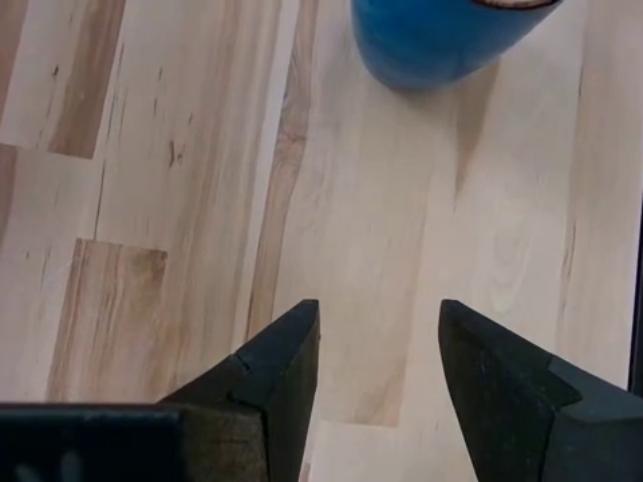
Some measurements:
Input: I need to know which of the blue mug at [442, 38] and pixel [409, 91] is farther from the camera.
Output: Pixel [409, 91]
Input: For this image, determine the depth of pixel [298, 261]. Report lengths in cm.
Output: 23.0 cm
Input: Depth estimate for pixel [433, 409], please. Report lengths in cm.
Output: 23.2 cm
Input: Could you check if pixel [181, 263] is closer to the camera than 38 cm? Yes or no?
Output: Yes
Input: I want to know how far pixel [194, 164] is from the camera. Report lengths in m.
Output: 0.228 m
